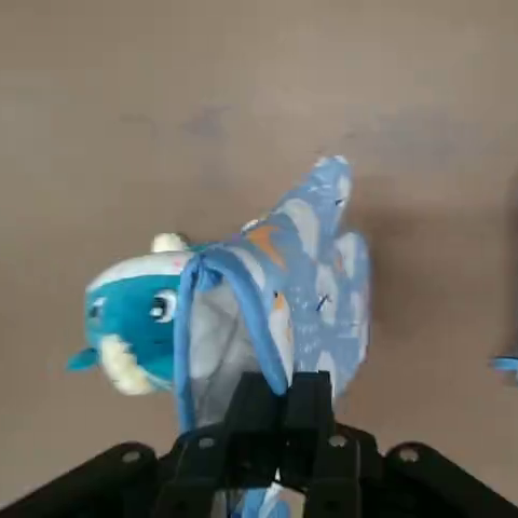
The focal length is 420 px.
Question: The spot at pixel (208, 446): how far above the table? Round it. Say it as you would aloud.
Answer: Thirty-seven centimetres

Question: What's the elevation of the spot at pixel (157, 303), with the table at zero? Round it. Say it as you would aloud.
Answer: Seventeen centimetres

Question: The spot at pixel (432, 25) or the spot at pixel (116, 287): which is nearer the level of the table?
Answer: The spot at pixel (432, 25)

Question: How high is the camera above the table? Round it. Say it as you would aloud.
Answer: Forty-five centimetres

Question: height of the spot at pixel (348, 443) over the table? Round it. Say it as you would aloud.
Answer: Thirty-six centimetres

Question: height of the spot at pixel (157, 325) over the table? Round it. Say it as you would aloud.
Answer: Eighteen centimetres

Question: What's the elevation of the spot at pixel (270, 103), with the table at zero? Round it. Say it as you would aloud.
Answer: Zero centimetres

